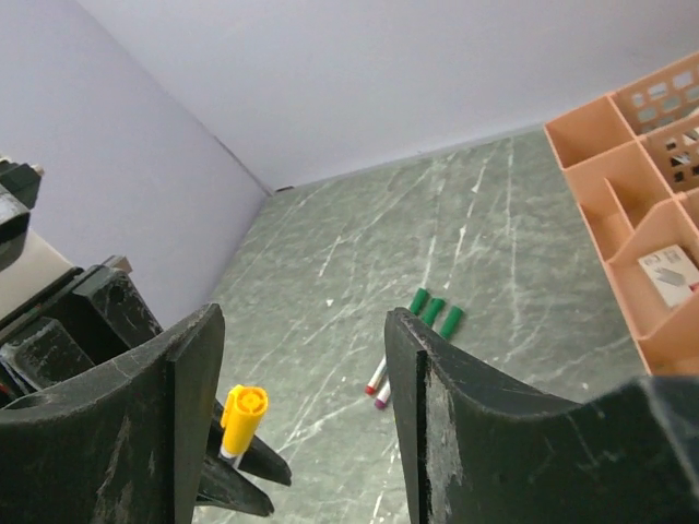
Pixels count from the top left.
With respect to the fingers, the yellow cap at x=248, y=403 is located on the left.
